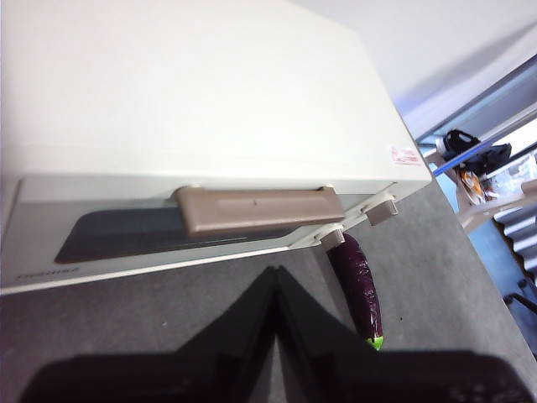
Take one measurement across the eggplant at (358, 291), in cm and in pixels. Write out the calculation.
Actual span ~ 4.2 cm
Edges: (345, 297), (374, 286)
Span in the image = sqrt((374 - 345)**2 + (297 - 286)**2) = 31 px
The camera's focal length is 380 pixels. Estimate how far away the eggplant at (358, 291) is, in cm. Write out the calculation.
Depth = focal length * actual span / span in the image = 380 * 4.2 / 31 = 51.5 cm
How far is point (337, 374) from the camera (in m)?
0.053
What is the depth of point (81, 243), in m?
0.236
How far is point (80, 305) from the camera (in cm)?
33.2
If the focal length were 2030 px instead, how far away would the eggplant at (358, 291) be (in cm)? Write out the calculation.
Depth = focal length * actual span / span in the image = 2030 * 4.2 / 31 = 275.0 cm
